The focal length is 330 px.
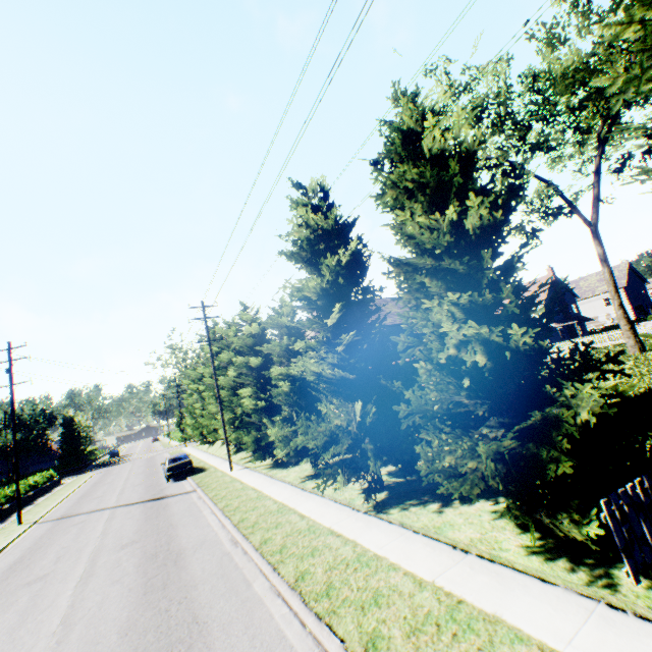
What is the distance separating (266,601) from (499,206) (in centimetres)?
975

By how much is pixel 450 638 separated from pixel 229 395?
22781mm

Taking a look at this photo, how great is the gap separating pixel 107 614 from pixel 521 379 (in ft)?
36.5

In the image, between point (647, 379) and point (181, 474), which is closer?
point (647, 379)

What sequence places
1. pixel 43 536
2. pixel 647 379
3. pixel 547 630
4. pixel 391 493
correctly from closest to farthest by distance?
pixel 547 630, pixel 391 493, pixel 647 379, pixel 43 536

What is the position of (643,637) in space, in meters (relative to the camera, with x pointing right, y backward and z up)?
(3.93, -4.04, -3.86)

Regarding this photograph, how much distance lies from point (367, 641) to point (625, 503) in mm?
4547

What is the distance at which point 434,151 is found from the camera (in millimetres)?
7777

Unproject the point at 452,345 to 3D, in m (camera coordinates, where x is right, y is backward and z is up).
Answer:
(2.67, -6.86, -0.42)

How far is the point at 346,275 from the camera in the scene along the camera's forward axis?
1233 centimetres

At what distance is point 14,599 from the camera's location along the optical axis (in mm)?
9859

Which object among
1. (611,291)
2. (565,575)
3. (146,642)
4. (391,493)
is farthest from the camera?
(611,291)

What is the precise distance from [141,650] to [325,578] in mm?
3666

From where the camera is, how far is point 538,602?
4.95 metres

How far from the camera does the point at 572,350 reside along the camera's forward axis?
295 inches

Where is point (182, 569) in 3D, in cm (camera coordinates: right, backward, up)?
(-401, -913, -684)

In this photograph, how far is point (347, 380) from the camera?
11.1m

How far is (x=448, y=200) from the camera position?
7.25m

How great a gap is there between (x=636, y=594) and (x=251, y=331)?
1983 cm

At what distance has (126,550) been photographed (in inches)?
461

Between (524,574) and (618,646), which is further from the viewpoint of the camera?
(524,574)

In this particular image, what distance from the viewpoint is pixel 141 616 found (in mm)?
7312
